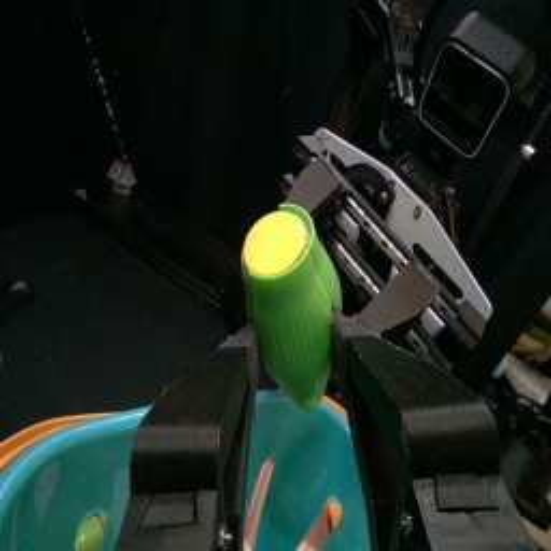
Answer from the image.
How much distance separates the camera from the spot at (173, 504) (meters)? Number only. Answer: 0.068
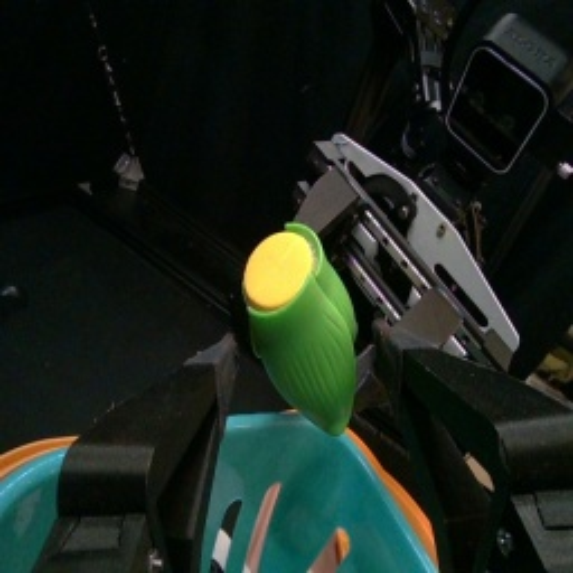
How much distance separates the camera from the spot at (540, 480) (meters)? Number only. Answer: 0.070
